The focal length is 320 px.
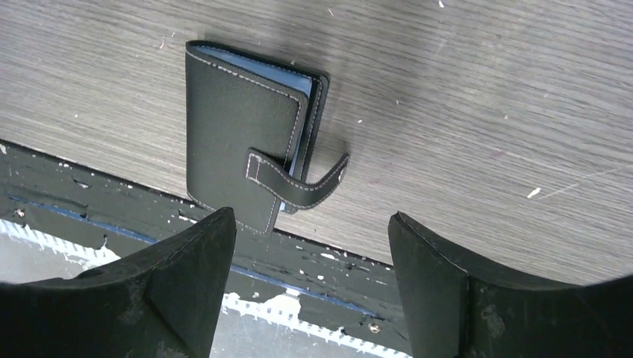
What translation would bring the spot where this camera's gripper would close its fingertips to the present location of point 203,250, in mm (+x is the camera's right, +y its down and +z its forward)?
(-35, 7, -42)

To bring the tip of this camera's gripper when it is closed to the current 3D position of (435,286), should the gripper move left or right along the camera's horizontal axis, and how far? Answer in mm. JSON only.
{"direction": "right", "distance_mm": 36}

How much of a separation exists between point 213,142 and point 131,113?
0.241ft

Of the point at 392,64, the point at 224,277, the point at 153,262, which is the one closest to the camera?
the point at 153,262

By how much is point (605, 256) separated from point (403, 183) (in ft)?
0.450

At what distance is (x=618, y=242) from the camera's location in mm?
196

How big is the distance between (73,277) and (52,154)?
0.181 metres

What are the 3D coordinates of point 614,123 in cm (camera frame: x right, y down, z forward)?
(14.7, -2.8, 15.9)

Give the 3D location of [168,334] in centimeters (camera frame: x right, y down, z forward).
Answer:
(-3.9, 4.0, 8.3)

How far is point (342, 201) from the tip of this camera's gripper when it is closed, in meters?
0.076

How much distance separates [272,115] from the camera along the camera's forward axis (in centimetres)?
16.6

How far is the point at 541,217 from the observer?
197 millimetres

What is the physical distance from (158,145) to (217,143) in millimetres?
67

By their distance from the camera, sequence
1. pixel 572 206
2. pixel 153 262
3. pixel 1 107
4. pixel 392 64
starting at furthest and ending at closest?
1. pixel 1 107
2. pixel 572 206
3. pixel 392 64
4. pixel 153 262

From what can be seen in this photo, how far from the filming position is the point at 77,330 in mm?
55

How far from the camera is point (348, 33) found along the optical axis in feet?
0.527

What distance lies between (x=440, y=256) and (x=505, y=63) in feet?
0.375

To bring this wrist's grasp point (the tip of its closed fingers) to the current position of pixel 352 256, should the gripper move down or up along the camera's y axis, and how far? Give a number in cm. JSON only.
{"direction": "down", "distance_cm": 4.3}

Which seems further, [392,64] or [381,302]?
[381,302]

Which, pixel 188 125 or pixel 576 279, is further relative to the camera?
pixel 576 279

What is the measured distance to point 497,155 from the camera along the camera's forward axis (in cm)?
18.1

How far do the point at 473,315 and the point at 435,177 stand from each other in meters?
0.137

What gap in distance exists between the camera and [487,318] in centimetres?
6.4

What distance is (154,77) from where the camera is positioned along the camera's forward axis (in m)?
0.198

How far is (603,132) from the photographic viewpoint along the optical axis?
0.162 meters

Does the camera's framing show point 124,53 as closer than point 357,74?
No

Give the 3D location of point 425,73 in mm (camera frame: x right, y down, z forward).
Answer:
(54, -54, 164)
